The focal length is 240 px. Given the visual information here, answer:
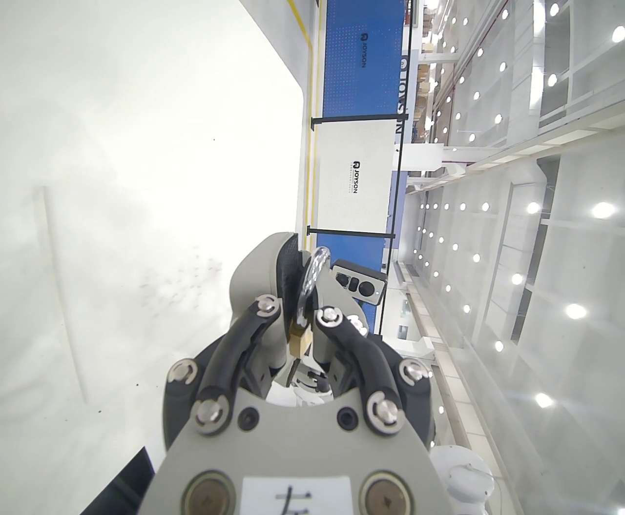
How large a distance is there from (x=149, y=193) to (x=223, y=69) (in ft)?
0.70

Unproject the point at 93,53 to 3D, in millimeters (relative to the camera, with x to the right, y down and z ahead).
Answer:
(-166, -161, 164)

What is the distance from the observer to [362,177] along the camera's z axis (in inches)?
108.19

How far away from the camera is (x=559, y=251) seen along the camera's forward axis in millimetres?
3533

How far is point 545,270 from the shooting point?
3.79 meters

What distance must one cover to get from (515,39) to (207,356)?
649.3cm

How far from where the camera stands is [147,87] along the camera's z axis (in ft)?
0.70

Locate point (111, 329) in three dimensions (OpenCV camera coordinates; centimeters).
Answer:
(-18.6, 7.0, 21.8)

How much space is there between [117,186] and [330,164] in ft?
9.44

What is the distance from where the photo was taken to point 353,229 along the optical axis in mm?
2977

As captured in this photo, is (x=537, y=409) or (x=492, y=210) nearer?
(x=537, y=409)

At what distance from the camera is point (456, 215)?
6.33m

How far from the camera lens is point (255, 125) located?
417 millimetres

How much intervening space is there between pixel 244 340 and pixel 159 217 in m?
0.23

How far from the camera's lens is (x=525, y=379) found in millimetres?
3880

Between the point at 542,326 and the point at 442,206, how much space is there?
399.8 centimetres

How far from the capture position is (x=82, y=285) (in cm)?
18.8

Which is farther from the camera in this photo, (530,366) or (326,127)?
(530,366)

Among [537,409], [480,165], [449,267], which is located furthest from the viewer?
[449,267]

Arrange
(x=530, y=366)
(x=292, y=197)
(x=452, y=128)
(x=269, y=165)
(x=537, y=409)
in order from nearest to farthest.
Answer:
1. (x=269, y=165)
2. (x=292, y=197)
3. (x=537, y=409)
4. (x=530, y=366)
5. (x=452, y=128)

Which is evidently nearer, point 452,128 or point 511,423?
point 511,423

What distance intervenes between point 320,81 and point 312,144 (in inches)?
26.75

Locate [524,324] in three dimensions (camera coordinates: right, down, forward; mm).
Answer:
(4100, 1243, 4107)
